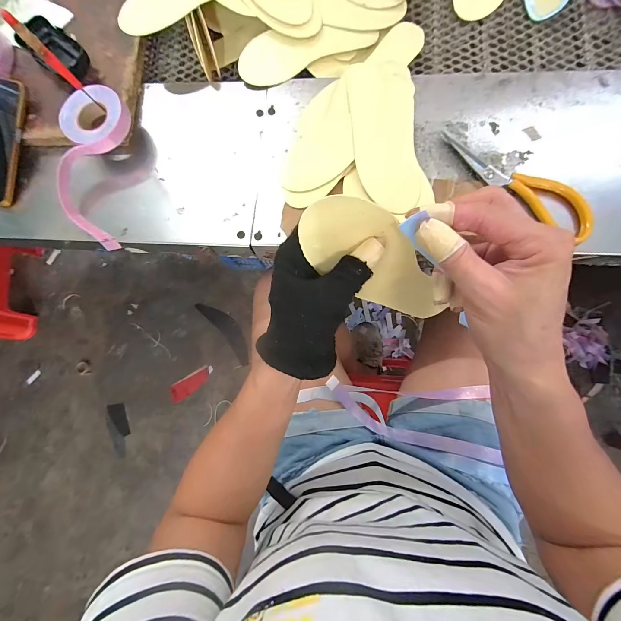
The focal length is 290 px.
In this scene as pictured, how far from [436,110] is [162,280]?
3.486 feet

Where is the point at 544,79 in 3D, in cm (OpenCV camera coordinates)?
(28.5, -28.2, 35.8)

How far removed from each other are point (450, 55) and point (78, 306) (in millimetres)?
1379

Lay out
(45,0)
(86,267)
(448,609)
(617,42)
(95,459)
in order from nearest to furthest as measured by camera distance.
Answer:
(448,609)
(617,42)
(45,0)
(95,459)
(86,267)

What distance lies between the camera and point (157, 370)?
1099 millimetres

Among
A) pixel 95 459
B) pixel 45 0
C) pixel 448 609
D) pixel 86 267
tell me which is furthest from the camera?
pixel 86 267

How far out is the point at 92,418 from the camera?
1.074m

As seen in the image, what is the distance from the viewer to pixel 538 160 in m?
0.344

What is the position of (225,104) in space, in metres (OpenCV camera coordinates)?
(-0.119, -0.288, 0.411)

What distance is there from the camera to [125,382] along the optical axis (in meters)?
1.091

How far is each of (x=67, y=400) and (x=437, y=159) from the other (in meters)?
1.407

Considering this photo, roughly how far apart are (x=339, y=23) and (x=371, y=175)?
0.759 ft

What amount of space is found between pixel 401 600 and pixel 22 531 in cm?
152.6

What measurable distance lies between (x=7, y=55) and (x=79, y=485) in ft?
4.144

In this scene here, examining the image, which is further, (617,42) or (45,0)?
(45,0)

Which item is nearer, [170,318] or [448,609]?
[448,609]

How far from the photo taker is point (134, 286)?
115.3cm

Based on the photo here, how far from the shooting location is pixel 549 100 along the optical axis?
0.351 metres

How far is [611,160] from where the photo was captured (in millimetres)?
332

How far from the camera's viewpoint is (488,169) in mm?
335

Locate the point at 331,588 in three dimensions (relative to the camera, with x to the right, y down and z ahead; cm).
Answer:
(1.2, 15.9, 16.8)

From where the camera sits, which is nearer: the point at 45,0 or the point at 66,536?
the point at 45,0

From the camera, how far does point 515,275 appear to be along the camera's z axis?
16.8cm
